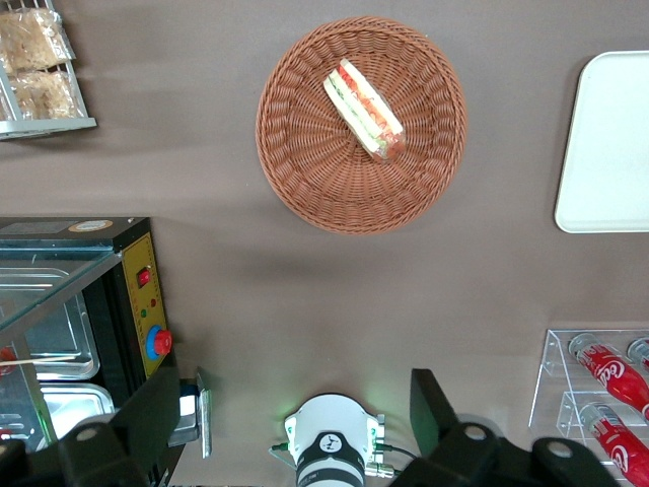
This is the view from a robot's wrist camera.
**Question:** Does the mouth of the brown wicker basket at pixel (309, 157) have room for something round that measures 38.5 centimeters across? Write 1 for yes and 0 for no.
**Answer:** 0

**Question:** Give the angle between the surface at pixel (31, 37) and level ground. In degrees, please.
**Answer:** 3

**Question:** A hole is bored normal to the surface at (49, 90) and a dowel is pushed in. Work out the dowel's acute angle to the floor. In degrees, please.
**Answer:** 78

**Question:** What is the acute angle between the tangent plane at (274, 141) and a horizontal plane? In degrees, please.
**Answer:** 55

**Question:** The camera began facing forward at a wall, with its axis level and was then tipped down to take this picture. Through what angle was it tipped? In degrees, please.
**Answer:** 70

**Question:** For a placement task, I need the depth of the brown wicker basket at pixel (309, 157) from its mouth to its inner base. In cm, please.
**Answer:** 4.6

